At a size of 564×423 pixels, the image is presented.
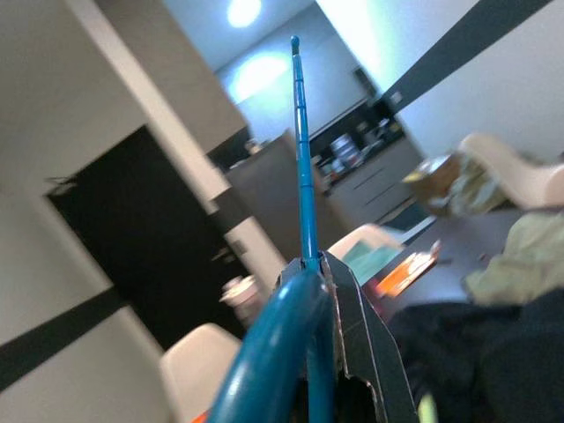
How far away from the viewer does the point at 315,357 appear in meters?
0.067

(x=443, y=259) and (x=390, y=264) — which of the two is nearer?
(x=443, y=259)

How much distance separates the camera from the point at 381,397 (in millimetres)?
62

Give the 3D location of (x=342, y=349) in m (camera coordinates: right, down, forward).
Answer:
(0.011, 0.027, 0.068)

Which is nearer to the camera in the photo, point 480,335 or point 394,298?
point 480,335

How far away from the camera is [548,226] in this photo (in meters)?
0.445

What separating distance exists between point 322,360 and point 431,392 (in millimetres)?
315

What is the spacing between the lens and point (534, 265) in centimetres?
42.1

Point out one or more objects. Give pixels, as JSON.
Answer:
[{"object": "blue hanger", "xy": [301, 150]}]

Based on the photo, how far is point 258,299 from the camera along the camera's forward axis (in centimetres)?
74.9

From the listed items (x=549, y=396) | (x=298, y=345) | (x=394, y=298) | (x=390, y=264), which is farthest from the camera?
(x=390, y=264)

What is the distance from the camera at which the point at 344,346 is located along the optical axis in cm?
6.9

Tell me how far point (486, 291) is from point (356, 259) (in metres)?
0.783

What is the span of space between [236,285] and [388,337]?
28.31 inches

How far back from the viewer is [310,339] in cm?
5.9

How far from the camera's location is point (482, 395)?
32.1 centimetres

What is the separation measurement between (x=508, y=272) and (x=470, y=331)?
0.492ft

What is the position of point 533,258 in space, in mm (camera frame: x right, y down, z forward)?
(299, 60, 427)
